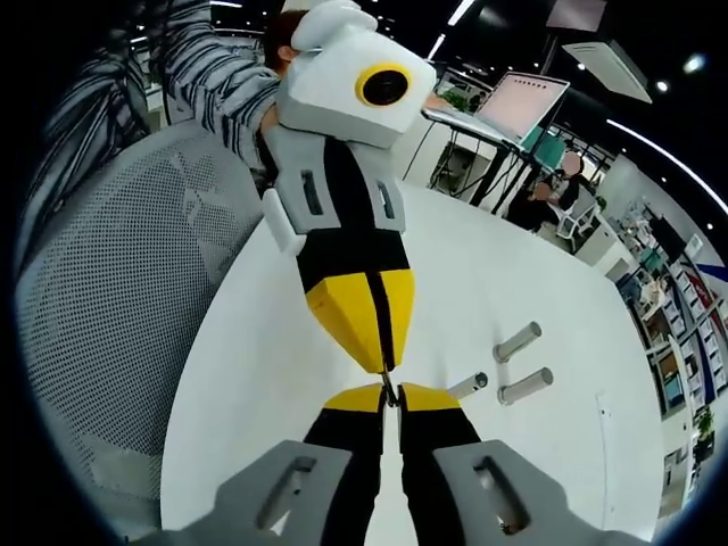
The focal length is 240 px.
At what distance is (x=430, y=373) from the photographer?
0.731 feet

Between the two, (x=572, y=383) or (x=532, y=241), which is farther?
(x=532, y=241)

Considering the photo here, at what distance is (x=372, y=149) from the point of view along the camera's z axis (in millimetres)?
136

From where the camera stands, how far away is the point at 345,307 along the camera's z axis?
0.313 ft

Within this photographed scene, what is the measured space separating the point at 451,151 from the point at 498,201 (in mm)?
770

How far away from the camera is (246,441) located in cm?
13.4

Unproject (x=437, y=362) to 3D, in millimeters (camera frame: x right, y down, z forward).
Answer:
(61, 86, 233)

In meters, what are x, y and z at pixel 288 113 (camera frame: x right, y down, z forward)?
(-0.044, -0.081, 0.092)

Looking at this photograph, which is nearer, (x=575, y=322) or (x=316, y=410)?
(x=316, y=410)

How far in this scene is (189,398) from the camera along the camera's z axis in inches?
5.33

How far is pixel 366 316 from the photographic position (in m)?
0.100

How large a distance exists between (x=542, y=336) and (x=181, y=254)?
48.6cm

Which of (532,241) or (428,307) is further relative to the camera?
(532,241)

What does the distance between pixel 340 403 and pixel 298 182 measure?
98mm

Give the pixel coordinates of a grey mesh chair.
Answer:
(126, 295)

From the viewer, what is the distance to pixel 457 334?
0.865 feet

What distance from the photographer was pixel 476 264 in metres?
0.367

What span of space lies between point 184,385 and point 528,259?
589 mm
